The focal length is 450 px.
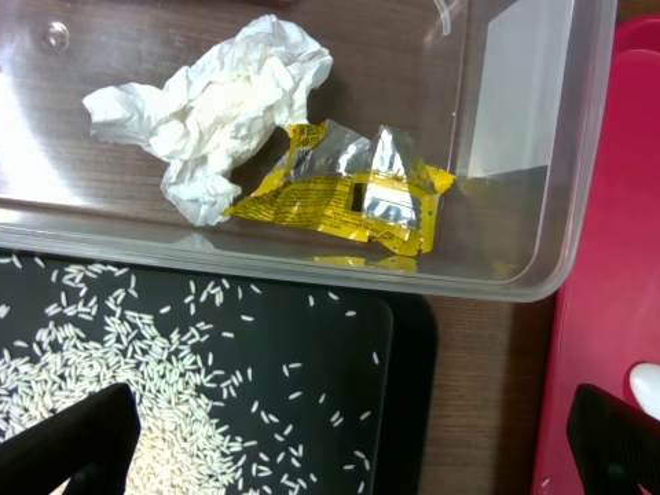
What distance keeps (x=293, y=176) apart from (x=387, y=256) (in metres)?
0.067

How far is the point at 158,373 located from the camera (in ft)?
0.728

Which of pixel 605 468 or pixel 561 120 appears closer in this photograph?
pixel 605 468

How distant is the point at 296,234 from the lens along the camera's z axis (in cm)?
22.8

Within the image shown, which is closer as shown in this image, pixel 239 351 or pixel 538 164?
pixel 538 164

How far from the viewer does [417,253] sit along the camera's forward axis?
0.216 meters

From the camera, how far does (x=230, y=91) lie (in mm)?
191

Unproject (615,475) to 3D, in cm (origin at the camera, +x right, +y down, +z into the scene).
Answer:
(5.2, 4.2, 7.8)

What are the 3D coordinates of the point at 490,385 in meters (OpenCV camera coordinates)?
(0.092, 0.079, 0.251)

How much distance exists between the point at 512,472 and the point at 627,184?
7.33 inches

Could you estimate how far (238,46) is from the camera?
187 millimetres

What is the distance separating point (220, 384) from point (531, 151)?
0.590 feet

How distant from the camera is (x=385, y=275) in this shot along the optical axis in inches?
5.53

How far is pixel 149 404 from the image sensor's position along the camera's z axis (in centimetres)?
22.1

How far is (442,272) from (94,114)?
0.151 metres

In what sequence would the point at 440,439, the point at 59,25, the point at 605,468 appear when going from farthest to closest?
the point at 440,439 → the point at 59,25 → the point at 605,468

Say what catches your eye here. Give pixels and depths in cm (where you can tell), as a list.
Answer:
- yellow wrapper [349, 193]: 19.3 cm
- clear tub [523, 164]
- white crumpled wrapper [211, 117]: 19.5 cm

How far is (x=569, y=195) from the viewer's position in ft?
0.489
